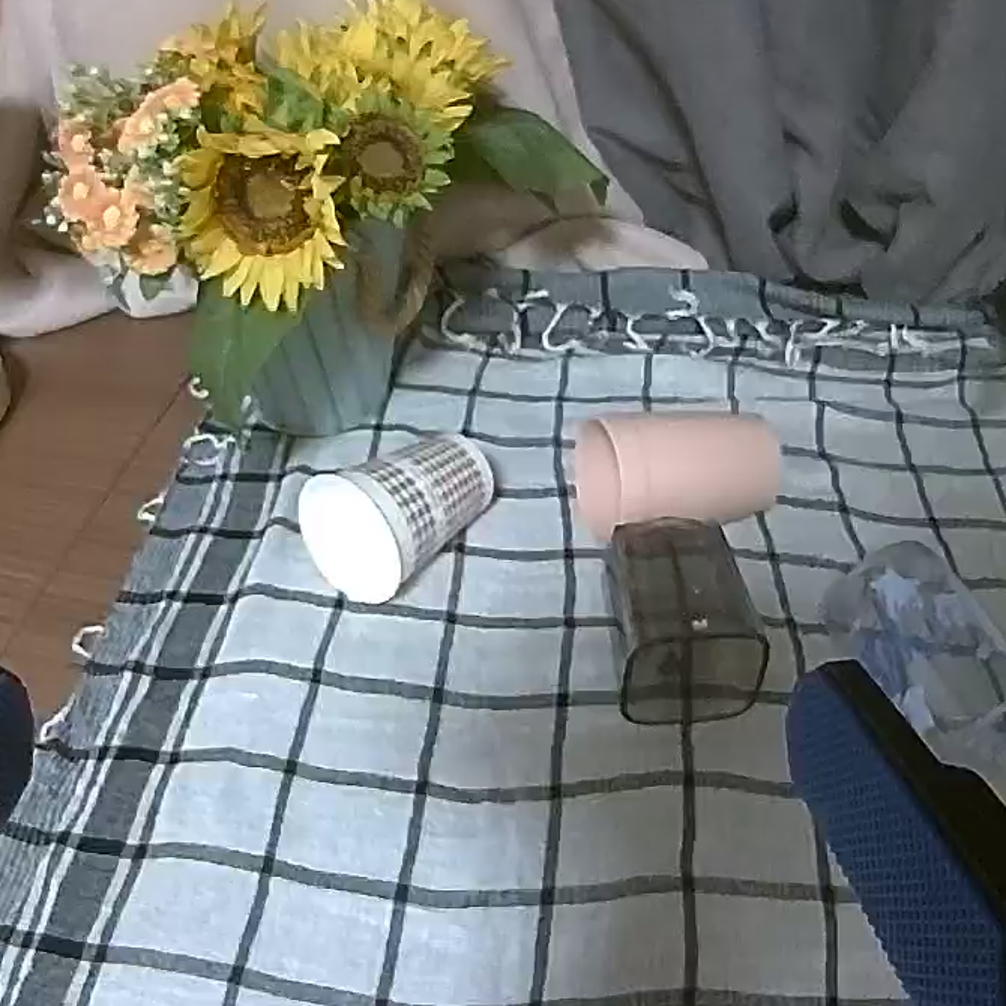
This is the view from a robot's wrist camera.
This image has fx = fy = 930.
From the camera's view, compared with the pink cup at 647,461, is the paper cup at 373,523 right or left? Left.
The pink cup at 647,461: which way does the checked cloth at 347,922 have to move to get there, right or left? Right.
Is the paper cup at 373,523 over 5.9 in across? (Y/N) N.
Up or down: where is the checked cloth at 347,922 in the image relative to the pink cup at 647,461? Down.
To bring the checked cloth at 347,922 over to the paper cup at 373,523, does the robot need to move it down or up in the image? Up.
